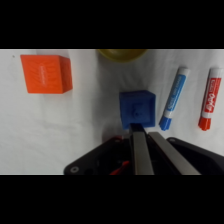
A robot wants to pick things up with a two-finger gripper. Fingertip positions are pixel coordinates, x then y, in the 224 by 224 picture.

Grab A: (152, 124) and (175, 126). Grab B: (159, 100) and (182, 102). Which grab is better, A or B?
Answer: B

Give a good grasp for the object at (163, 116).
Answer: [[162, 99], [179, 102]]

